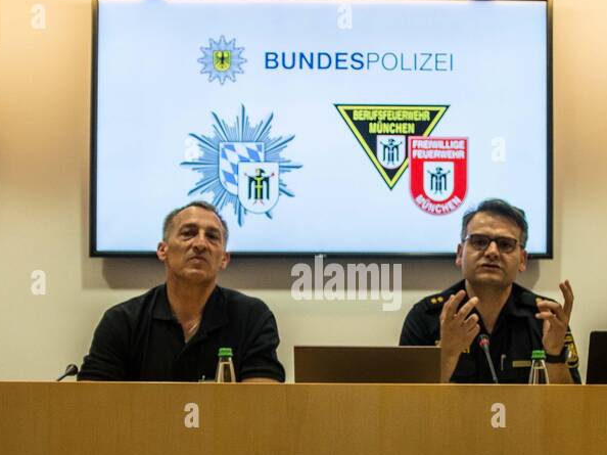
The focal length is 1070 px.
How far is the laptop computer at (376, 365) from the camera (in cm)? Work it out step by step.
Endpoints: (293, 364), (440, 364)
Physical size ≈ 30.5 cm
Apparent size = 440 - 293 = 147 px
Depth = focal length × physical size / apparent size = 1070 × 30.5 / 147 = 222.0 cm
